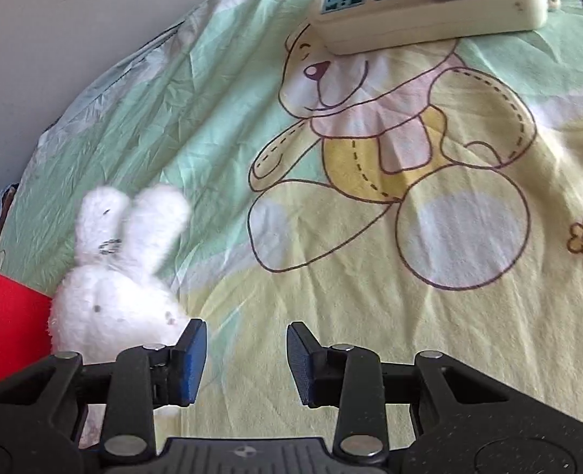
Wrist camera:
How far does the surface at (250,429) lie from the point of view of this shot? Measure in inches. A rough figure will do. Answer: 7 in
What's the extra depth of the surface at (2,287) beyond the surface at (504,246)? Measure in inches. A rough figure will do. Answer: 4 in
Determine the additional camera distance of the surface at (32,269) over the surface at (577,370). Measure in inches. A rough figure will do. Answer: 11 in
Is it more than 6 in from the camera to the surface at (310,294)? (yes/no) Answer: yes
